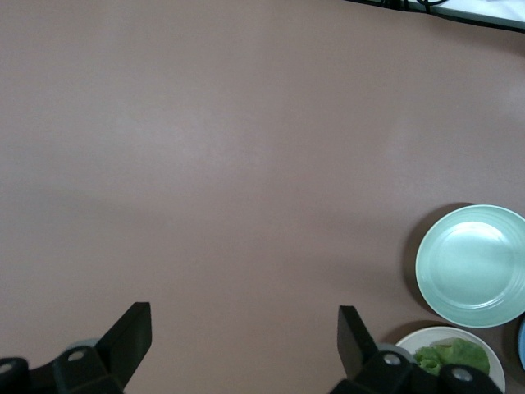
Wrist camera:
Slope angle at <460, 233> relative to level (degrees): 3°
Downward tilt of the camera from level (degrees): 85°
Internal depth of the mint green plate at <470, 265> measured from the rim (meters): 0.014m
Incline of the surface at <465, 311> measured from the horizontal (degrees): 20°
